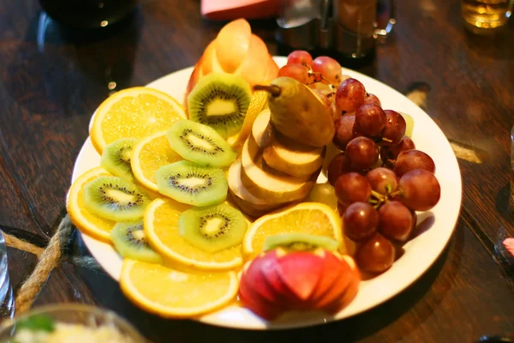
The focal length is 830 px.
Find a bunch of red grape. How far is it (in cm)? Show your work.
Position in the image: (369, 164)
Edge pixels: (326, 57), (395, 256)
Size in pixels = √((395 - 326)² + (256 - 57)²) = 211 px
Actual size ≈ 14.7 cm
Depth = focal length × actual size / size in pixels = 830 × 14.7 / 211 = 57.8 cm
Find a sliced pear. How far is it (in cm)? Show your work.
Position in the image: (270, 180)
Edge pixels: (241, 161), (304, 197)
Size in pixels = √((304 - 241)² + (197 - 161)²) = 73 px
Actual size ≈ 5.2 cm
Depth = focal length × actual size / size in pixels = 830 × 5.2 / 73 = 59.1 cm
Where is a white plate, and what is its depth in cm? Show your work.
Position in the image: (370, 287)
Edge pixels: (82, 236), (459, 208)
Size in pixels = √((459 - 82)² + (236 - 208)²) = 378 px
Actual size ≈ 26.1 cm
Depth = focal length × actual size / size in pixels = 830 × 26.1 / 378 = 57.3 cm
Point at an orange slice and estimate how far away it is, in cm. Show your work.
Position in the image: (176, 289)
Edge pixels: (120, 283), (236, 294)
Size in pixels = √((236 - 120)² + (294 - 283)²) = 117 px
Actual size ≈ 7.7 cm
Depth = focal length × actual size / size in pixels = 830 × 7.7 / 117 = 54.6 cm
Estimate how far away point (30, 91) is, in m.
0.781
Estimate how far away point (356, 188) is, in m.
0.560
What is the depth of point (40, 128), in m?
0.736
